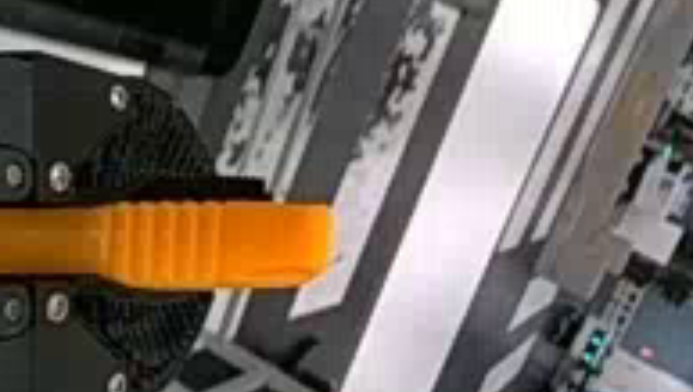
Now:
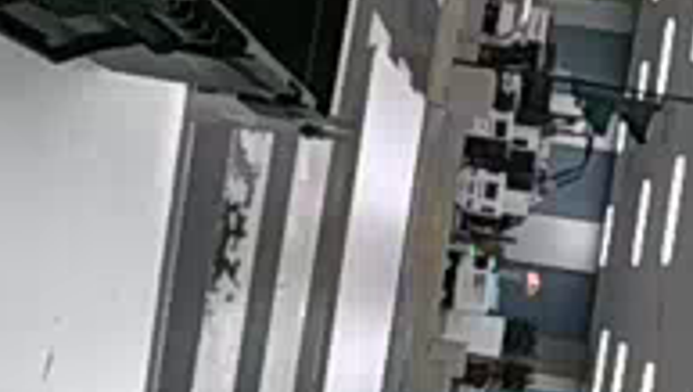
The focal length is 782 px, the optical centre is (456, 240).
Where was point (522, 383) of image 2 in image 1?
[684, 295]
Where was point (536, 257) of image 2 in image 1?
out of view
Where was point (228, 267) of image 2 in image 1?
[387, 117]
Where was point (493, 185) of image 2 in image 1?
out of view
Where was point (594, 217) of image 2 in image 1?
out of view
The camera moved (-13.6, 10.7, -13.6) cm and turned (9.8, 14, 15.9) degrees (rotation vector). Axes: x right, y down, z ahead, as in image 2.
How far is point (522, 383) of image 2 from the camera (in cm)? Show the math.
Match in image 1: (684, 295)
Lens distortion: small
Without the rotation = (684, 295) rotated by (-9.8, -14, -15.9) degrees = (516, 388)
Parallax in x = 516 - 522 = -6 px, too small to triangulate
Depth by eye ≈ 1389.6 cm
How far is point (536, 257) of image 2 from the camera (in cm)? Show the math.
Match in image 1: out of view, so can't triangulate
Depth by eye ≈ 1385.2 cm
